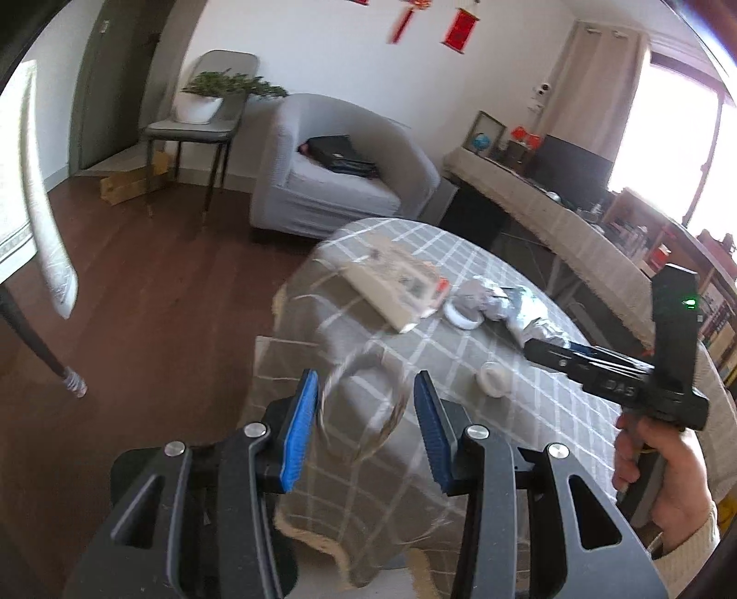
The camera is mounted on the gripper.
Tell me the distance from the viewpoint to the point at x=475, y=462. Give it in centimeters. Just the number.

6.8

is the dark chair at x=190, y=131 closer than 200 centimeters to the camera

Yes

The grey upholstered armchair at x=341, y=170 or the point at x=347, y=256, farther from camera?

grey upholstered armchair at x=341, y=170

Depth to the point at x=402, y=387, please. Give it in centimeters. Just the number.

18.4

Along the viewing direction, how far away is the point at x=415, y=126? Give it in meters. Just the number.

1.432

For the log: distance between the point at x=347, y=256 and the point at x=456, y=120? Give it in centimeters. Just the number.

169.9

